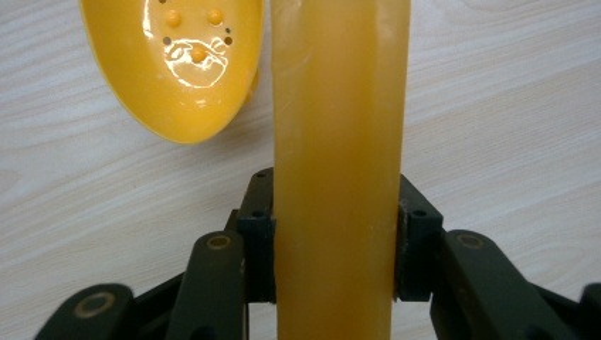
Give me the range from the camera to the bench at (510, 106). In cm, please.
21 cm

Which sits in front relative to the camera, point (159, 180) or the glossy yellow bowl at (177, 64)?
the glossy yellow bowl at (177, 64)

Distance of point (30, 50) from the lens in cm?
18 cm

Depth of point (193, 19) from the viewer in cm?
15 cm

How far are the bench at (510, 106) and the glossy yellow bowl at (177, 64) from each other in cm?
21 cm

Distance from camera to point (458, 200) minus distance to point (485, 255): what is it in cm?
15 cm

